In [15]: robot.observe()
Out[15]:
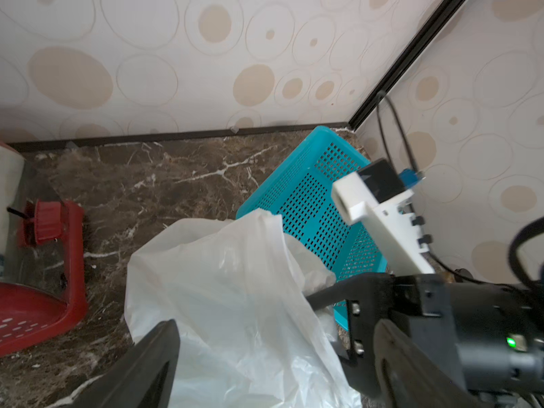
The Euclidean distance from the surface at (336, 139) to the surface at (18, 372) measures 63.2 centimetres.
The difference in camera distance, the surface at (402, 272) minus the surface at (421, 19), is -39.7 centimetres.
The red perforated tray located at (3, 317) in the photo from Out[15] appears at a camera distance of 20.9 centimetres.
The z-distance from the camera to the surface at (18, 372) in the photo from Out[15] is 28.1 centimetres.
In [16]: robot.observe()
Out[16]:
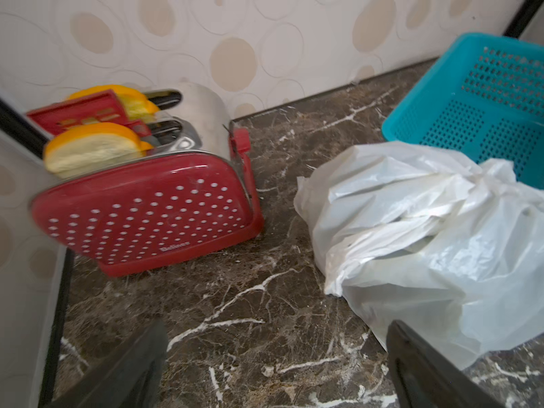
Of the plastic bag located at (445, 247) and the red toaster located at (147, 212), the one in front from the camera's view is the plastic bag.
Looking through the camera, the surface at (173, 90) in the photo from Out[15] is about 46.8 centimetres away.
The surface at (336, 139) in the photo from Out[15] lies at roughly 54.6 centimetres from the camera.
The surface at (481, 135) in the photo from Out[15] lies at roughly 55.3 centimetres from the camera.
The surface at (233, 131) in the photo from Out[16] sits 34.0 centimetres from the camera.
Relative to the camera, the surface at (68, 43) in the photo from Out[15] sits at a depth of 33.7 centimetres.
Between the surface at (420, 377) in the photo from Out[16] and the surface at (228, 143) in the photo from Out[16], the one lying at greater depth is the surface at (228, 143) in the photo from Out[16].
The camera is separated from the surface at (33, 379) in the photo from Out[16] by 36.1 centimetres.
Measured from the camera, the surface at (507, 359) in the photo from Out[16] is 28.3 centimetres away.
